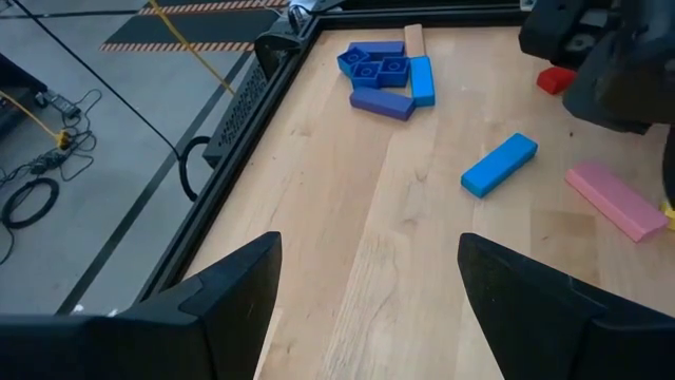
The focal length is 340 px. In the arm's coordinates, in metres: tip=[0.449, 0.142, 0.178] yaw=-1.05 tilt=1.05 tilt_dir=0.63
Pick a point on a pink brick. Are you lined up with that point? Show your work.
Pink brick: at (636, 216)
Going straight down, the gripper lands at: (404, 374)
Gap right in the image ≈ 0.191 m
Gap up in the image ≈ 0.097 m
Image right, in the arm's axes = (cos(yaw), sin(yaw)) = (cos(-1.05), sin(-1.05)) = (0.498, -0.867)
Image up, in the arm's axes = (-sin(yaw), cos(yaw)) = (0.867, 0.498)
Move = gap right * image right + gap up * image up = 0.191 * (0.498, -0.867) + 0.097 * (0.867, 0.498) = (0.179, -0.117) m
Target = tip + move = (0.449, 0.142) + (0.179, -0.117) = (0.628, 0.025) m
Distance to move = sqrt(0.179^2 + (-0.117)^2) = 0.214 m
Lined up (within 0.02 m)? 0.214 >= 0.02, so no
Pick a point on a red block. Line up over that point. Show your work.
Red block: at (556, 77)
Going straight down, the gripper lands at: (404, 374)
Gap right in the image ≈ 0.196 m
Gap up in the image ≈ 0.270 m
Image right, in the arm's axes = (cos(yaw), sin(yaw)) = (cos(-1.05), sin(-1.05)) = (0.498, -0.867)
Image up, in the arm's axes = (-sin(yaw), cos(yaw)) = (0.867, 0.498)
Move = gap right * image right + gap up * image up = 0.196 * (0.498, -0.867) + 0.270 * (0.867, 0.498) = (0.332, -0.035) m
Target = tip + move = (0.449, 0.142) + (0.332, -0.035) = (0.781, 0.107) m
Distance to move = sqrt(0.332^2 + (-0.035)^2) = 0.334 m
Lined up to begin with (within 0.02 m)? 0.334 >= 0.02, so no
